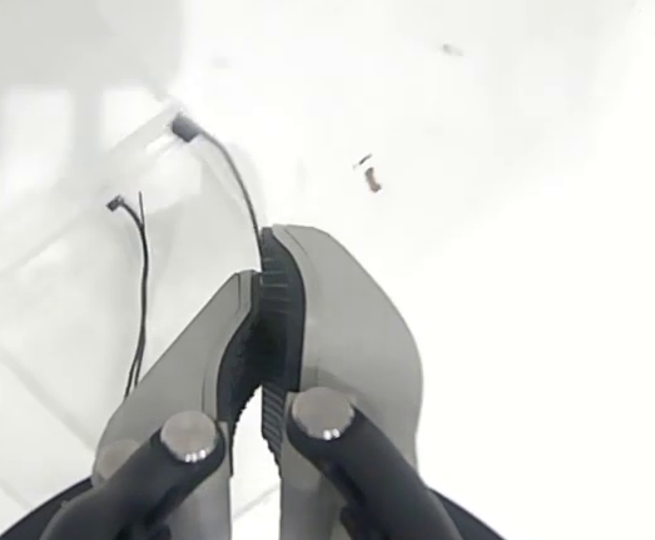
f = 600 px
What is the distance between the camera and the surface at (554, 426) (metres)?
0.252 m

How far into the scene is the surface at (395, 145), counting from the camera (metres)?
0.189 m

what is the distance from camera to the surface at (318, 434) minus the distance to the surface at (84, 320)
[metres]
-0.088 m

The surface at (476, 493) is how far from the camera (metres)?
0.250 m

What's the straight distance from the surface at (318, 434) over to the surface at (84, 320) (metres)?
0.113 m

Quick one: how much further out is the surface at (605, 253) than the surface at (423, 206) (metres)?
0.031 m

